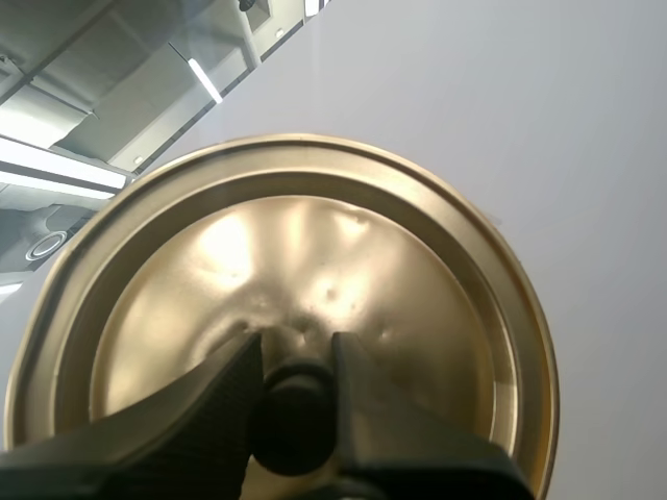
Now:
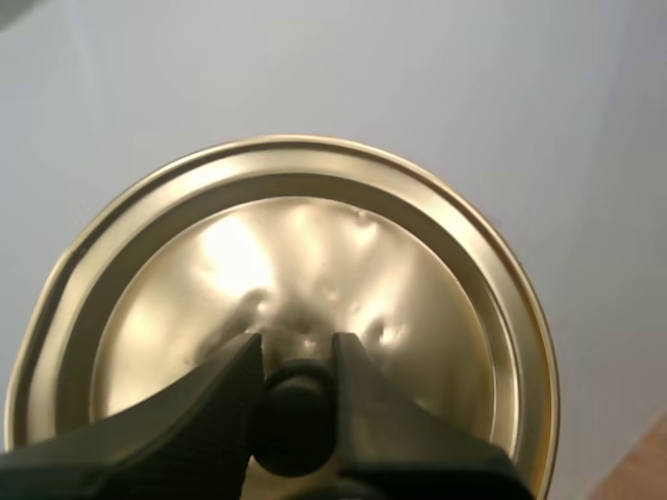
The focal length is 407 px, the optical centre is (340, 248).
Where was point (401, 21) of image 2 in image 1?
[529, 110]
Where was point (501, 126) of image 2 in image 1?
[648, 211]
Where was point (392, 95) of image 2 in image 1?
[520, 182]
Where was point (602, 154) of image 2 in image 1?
out of view
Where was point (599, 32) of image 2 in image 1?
out of view
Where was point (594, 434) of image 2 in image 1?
out of view
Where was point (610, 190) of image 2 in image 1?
out of view
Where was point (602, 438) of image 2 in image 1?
out of view
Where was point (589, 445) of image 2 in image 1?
out of view
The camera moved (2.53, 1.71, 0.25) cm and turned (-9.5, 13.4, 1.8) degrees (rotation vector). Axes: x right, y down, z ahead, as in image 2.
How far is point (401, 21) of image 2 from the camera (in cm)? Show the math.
In image 1: (529, 110)
Lens distortion: small
With the camera's turn undone = (529, 110) rotated by (9.5, -13.4, -1.8) degrees = (427, 39)
Disparity in x = 427 - 401 = 26 px
Pixels from centre = 427 - 340 = 87 px
Depth = (focal length × move right - pixels from centre × move ahead) / disparity = (407 × 2.53 - 87 × 0.25) / 26 = (1029.71 - 21.75) / 26 = 1007.96 / 26 = 38.8 cm
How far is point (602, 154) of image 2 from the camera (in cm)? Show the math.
In image 1: out of view, so can't triangulate
Depth ≈ 44.8 cm
